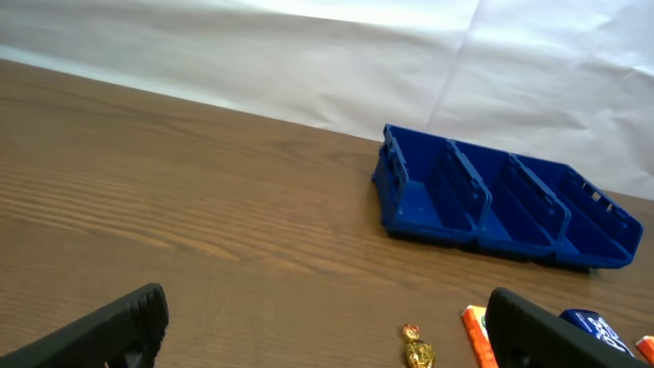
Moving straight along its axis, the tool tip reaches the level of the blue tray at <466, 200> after 287 mm.
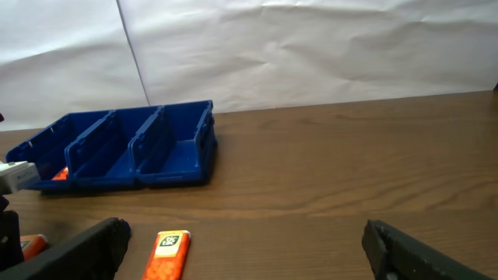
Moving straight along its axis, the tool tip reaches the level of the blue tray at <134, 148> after 245 mm.
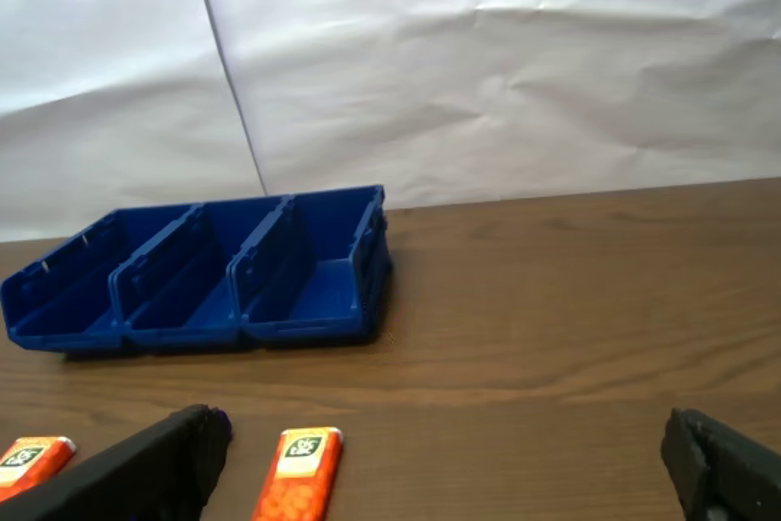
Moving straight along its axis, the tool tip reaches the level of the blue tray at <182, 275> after 311 mm.
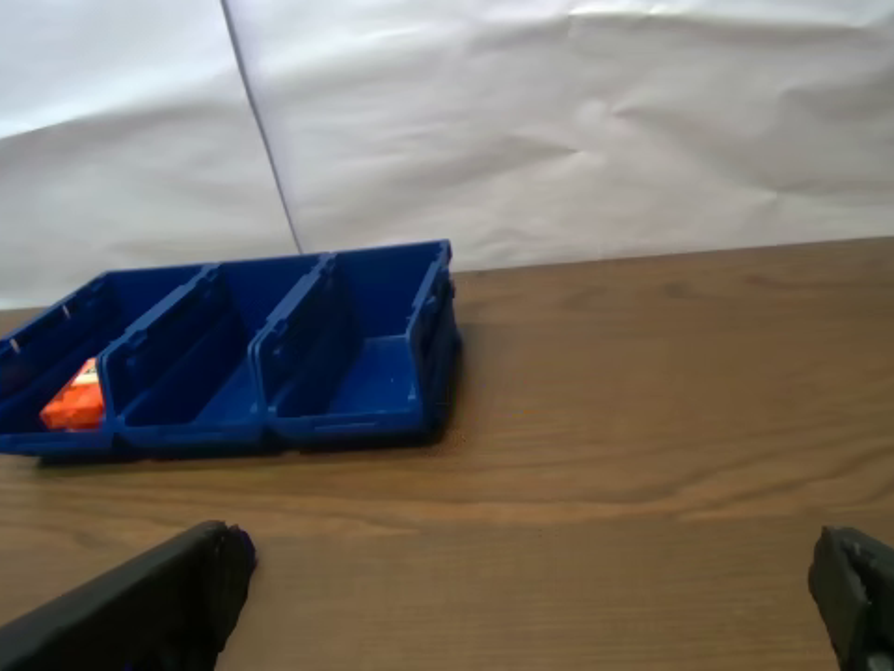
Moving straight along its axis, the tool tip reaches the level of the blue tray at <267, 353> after 249 mm.
